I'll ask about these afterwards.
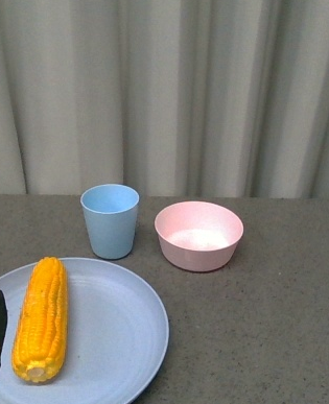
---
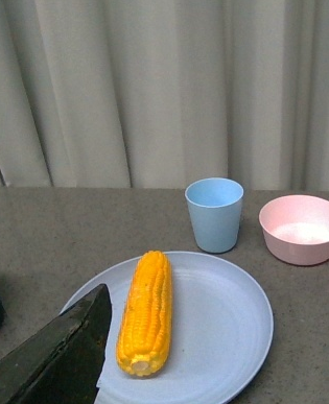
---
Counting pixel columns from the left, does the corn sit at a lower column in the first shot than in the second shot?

Yes.

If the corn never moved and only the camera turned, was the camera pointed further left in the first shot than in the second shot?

No.

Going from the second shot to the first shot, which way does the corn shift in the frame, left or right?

Left.

